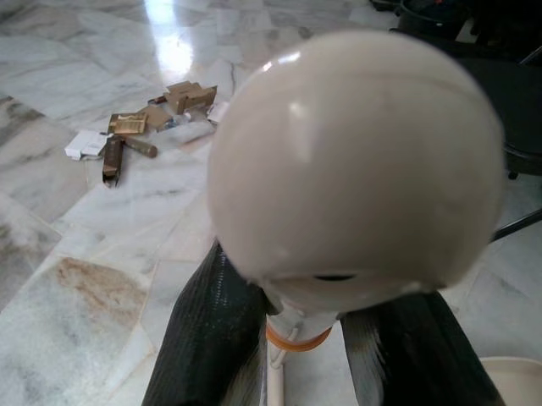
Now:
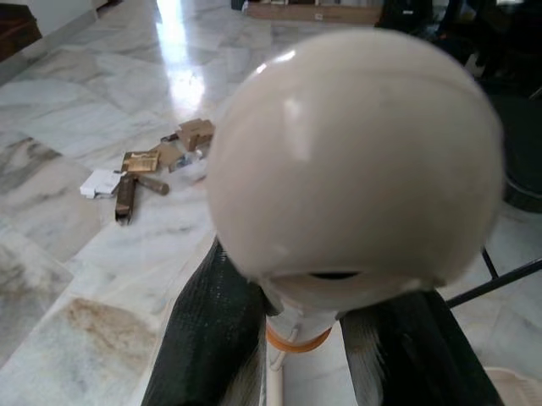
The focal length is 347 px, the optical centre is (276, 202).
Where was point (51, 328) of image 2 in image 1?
[40, 286]
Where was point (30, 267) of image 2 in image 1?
[17, 227]
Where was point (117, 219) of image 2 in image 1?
[104, 181]
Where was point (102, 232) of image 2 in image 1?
[90, 193]
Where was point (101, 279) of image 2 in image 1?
[89, 239]
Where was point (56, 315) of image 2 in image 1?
[45, 273]
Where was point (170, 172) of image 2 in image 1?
[158, 133]
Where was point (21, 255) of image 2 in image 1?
[6, 216]
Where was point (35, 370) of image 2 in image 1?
[26, 325]
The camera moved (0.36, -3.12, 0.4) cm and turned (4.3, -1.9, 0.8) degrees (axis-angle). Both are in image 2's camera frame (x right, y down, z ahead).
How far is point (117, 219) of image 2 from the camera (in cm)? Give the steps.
In image 1: (104, 181)
Lens distortion: small
With the camera's turn undone = (104, 181) rotated by (-4.3, 1.9, -0.8) degrees = (118, 209)
Disparity in y = 209 - 219 = -10 px
Pixels from centre = 209 - 202 = 7 px
Depth = (focal length * move down - pixels from centre * move ahead) / disparity = (347 * (-3.12) - 7 * 0.4) / (-10) = (-1082.64 - 2.8) / (-10) = -1085.44 / (-10) = 108.5 cm
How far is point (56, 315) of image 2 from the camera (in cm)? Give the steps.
In image 1: (45, 273)
Lens distortion: small
With the camera's turn undone = (45, 273) rotated by (-4.3, 1.9, -0.8) degrees = (58, 302)
Disparity in y = 302 - 315 = -13 px
Pixels from centre = 302 - 202 = 100 px
Depth = (focal length * move down - pixels from centre * move ahead) / disparity = (347 * (-3.12) - 100 * 0.4) / (-13) = (-1082.64 - 40) / (-13) = -1122.64 / (-13) = 86.4 cm
